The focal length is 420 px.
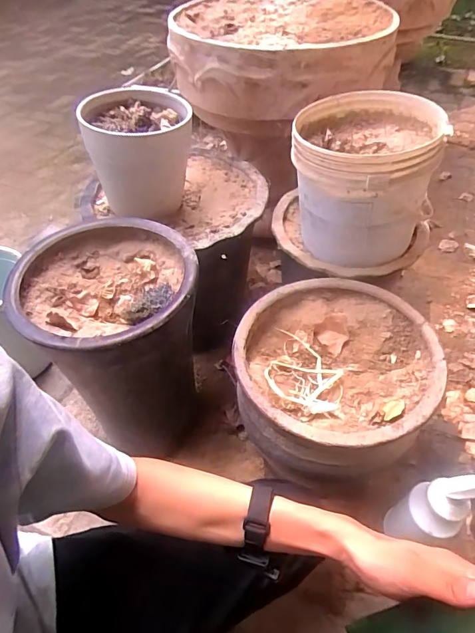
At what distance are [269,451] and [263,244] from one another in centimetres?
77.7

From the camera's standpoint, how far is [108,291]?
26.72 inches

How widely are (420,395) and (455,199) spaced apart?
1.151 m

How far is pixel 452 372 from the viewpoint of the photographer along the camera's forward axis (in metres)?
1.018

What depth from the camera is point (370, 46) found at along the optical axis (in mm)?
903

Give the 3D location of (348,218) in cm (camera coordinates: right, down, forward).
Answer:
(19.3, -17.1, 72.4)

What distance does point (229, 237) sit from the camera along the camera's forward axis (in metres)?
0.793

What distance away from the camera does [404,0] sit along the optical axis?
1.304 metres

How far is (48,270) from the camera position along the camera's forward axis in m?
0.677

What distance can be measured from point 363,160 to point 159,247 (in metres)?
0.355

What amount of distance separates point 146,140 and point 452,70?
2.342 metres

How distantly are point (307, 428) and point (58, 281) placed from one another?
449 mm

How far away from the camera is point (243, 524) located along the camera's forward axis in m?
0.432

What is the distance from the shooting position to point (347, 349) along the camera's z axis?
71.7 cm

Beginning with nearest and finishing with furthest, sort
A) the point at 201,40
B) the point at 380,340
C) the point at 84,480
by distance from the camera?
the point at 84,480 → the point at 380,340 → the point at 201,40

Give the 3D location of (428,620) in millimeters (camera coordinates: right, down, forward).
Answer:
(173, 276, 377)

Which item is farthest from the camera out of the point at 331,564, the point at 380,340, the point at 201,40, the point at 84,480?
the point at 201,40

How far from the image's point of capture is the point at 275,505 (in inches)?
17.25

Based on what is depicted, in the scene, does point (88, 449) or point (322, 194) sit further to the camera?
point (322, 194)

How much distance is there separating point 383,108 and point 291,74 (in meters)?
0.223

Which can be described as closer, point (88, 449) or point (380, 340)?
point (88, 449)

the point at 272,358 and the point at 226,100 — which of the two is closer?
the point at 272,358

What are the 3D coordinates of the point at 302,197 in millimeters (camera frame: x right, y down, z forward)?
(121, -222, 772)
